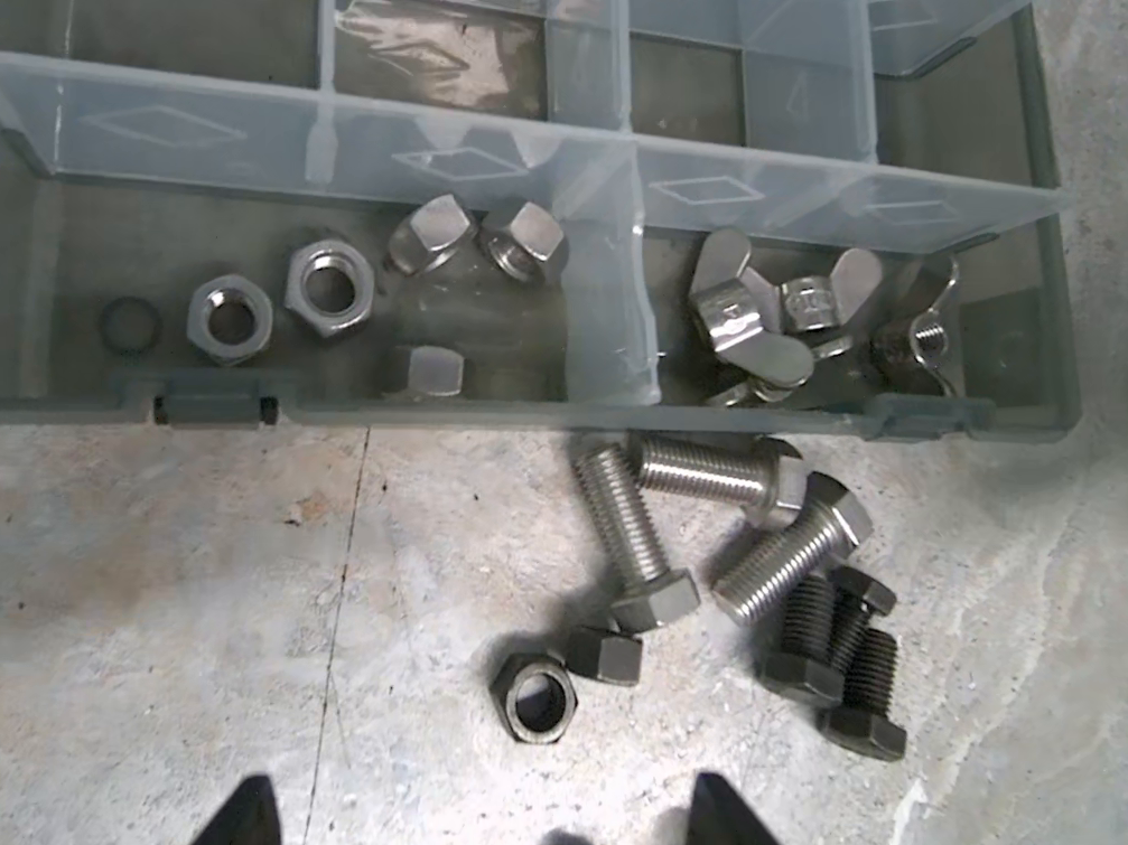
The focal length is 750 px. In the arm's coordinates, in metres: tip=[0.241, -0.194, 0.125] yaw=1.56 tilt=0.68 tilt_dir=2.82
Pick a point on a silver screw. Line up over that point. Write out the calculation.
Silver screw: pixel (830, 528)
Spot straight below the gripper: (367, 655)
Gap right in the image ≈ 0.137 m
Gap up in the image ≈ 0.031 m
Image right, in the arm's axes = (cos(yaw), sin(yaw)) = (cos(1.56), sin(1.56)) = (0.011, 1.000)
Image up, in the arm's axes = (-sin(yaw), cos(yaw)) = (-1.000, 0.011)
Move = gap right × image right + gap up × image up = 0.137 × (0.011, 1.000) + 0.031 × (-1.000, 0.011) = (-0.029, 0.137) m
New position = tip + move = (0.241, -0.194) + (-0.029, 0.137) = (0.212, -0.057) m
Distance to move = √((-0.029)² + 0.137²) = 0.140 m
Already lined up (within 0.02 m)? 0.140 ≥ 0.02, so no
